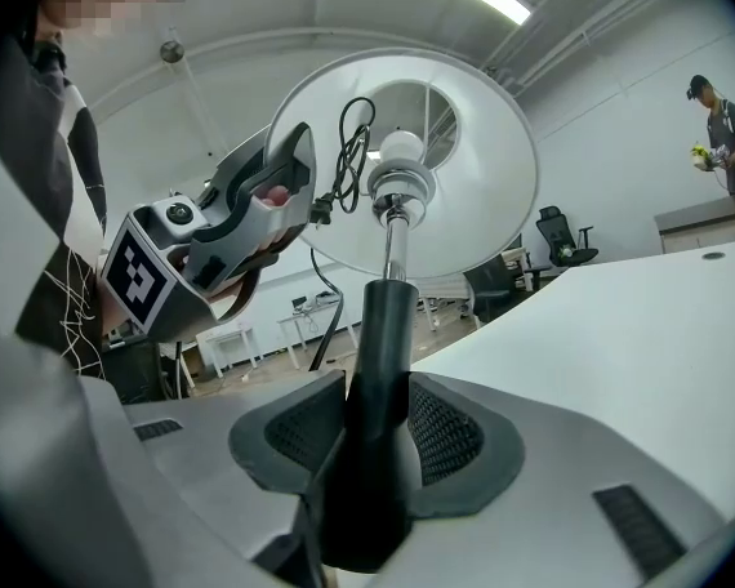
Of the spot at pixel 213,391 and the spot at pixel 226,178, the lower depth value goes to the spot at pixel 226,178.
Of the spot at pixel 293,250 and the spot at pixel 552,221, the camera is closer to the spot at pixel 552,221.
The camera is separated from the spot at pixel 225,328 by three hundred forty-six centimetres.
